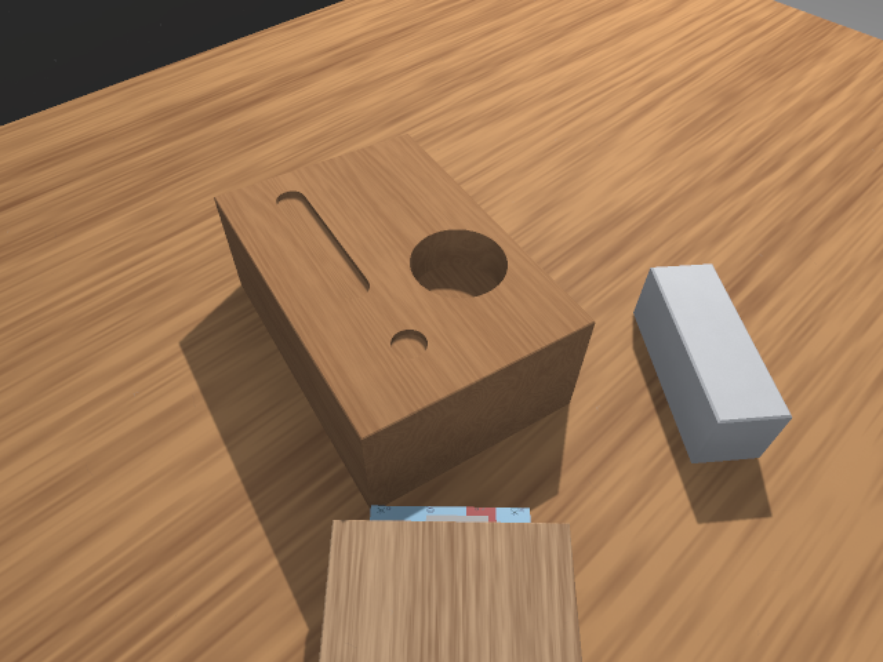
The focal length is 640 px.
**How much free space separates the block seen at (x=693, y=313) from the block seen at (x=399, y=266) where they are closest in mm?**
Approximately 47 mm.

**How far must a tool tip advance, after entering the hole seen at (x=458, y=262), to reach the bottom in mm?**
Approximately 23 mm.

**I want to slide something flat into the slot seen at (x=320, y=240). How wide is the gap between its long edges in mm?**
Approximately 14 mm.

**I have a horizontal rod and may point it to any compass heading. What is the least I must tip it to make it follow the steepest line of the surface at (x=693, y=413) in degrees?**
Approximately 90°.

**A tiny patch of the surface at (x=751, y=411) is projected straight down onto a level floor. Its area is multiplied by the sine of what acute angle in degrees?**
Approximately 88°.

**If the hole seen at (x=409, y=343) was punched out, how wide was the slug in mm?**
Approximately 15 mm.

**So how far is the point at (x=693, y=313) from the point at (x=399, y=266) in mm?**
Approximately 138 mm.

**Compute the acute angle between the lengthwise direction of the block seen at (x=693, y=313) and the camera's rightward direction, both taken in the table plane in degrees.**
Approximately 84°.

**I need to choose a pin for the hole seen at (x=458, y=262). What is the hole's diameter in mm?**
Approximately 43 mm.

